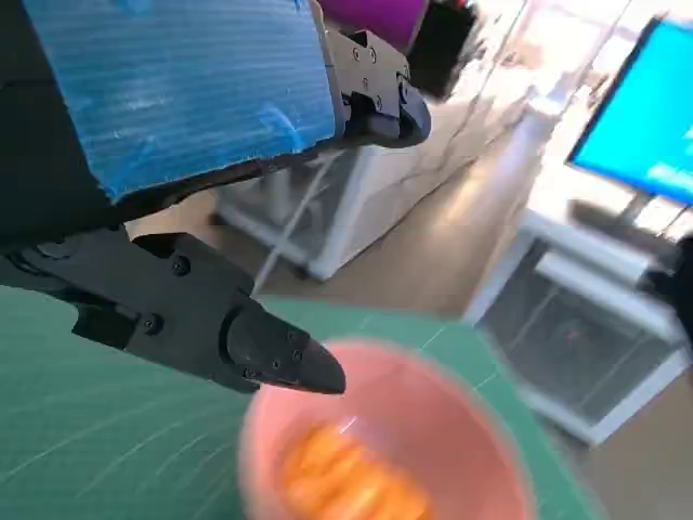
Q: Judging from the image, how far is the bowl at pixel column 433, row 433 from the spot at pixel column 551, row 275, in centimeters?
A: about 84.6 cm
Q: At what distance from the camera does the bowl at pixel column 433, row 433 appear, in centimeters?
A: about 35.0 cm
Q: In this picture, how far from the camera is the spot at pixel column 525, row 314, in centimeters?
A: about 139.0 cm
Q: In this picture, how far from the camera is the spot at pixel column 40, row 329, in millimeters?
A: about 374 mm
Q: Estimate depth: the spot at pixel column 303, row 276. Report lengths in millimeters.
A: about 1690 mm
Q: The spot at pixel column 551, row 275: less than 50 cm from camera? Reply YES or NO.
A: NO
